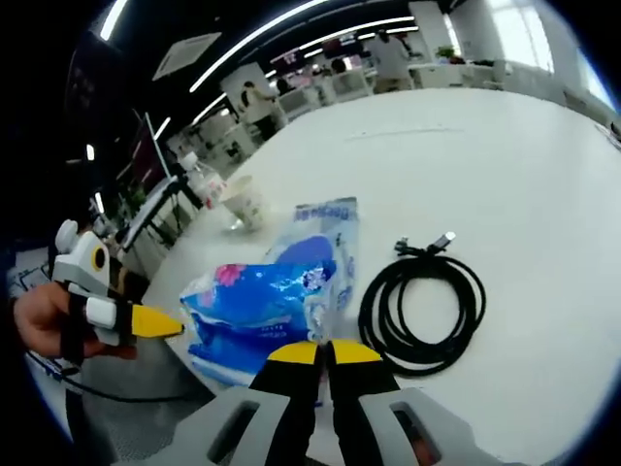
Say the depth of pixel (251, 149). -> 141.8 in, roughly.
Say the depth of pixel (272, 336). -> 4.5 in, roughly.
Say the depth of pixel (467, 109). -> 15.6 in, roughly.
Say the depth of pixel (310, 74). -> 97.0 in, roughly.
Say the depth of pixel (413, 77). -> 75.6 in, roughly.
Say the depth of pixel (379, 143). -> 15.8 in, roughly.
